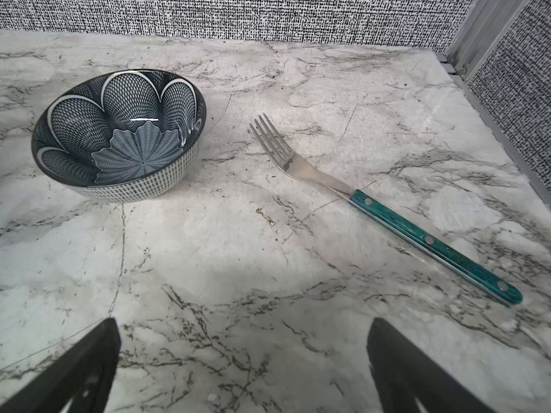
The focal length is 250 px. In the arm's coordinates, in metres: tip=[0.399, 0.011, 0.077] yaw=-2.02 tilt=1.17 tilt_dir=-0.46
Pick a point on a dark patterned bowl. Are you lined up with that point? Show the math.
Dark patterned bowl: at (119, 134)
Spot straight below the gripper: (244, 365)
Offset right in the image ≈ -0.110 m
Offset up in the image ≈ 0.152 m
Image right, in the arm's axes = (cos(yaw), sin(yaw)) = (cos(-2.02), sin(-2.02)) = (-0.434, -0.901)
Image up, in the arm's axes = (-sin(yaw), cos(yaw)) = (0.901, -0.434)
Move = offset right · image right + offset up · image up = -0.110 · (-0.434, -0.901) + 0.152 · (0.901, -0.434) = (0.185, 0.033) m
New position = tip + move = (0.399, 0.011) + (0.185, 0.033) = (0.584, 0.044) m
Length of the move = √(0.185² + 0.033²) = 0.188 m
Lined up (within 0.02 m)? 0.188 ≥ 0.02, so no
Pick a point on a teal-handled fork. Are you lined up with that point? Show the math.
Teal-handled fork: at (382, 210)
Spot straight below the gripper: (244, 365)
Offset right in the image ≈ 0.106 m
Offset up in the image ≈ 0.094 m
Image right, in the arm's axes = (cos(yaw), sin(yaw)) = (cos(-2.02), sin(-2.02)) = (-0.434, -0.901)
Image up, in the arm's axes = (-sin(yaw), cos(yaw)) = (0.901, -0.434)
Move = offset right · image right + offset up · image up = 0.106 · (-0.434, -0.901) + 0.094 · (0.901, -0.434) = (0.039, -0.136) m
New position = tip + move = (0.399, 0.011) + (0.039, -0.136) = (0.438, -0.125) m
Length of the move = √(0.039² + (-0.136)²) = 0.141 m
Lined up (within 0.02 m)? 0.141 ≥ 0.02, so no
